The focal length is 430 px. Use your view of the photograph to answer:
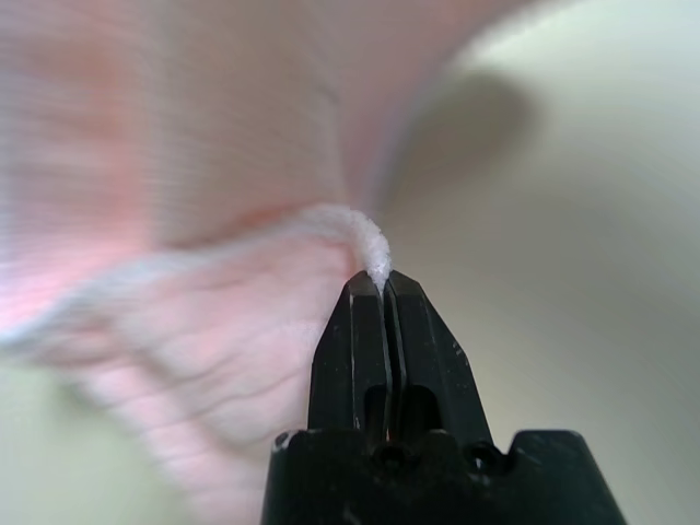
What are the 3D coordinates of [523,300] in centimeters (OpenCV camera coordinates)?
(6.0, 1.2, 14.8)

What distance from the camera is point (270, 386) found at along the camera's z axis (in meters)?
0.162

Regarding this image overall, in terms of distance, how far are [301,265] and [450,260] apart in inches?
2.21

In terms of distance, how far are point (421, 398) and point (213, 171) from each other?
119mm

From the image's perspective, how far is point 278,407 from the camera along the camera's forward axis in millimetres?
160

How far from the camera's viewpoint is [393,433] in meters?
0.087

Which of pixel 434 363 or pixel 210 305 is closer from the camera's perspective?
pixel 434 363

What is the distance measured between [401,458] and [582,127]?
0.148 metres

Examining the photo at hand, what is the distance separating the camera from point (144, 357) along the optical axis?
175 millimetres

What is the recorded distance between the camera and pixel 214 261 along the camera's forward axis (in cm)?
17.0

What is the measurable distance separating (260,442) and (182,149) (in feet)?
0.366

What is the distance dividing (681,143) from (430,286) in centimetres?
9.7

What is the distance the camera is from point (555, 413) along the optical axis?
0.134 m

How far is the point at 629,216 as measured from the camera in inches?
5.69

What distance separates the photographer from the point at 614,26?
167 millimetres

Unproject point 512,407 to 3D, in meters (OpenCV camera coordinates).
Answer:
(0.052, 0.046, 0.139)

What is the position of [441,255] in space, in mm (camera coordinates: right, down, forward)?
(34, -3, 163)

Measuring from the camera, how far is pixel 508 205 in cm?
16.1

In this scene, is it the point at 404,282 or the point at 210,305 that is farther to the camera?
the point at 210,305

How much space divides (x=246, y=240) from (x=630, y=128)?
147 mm
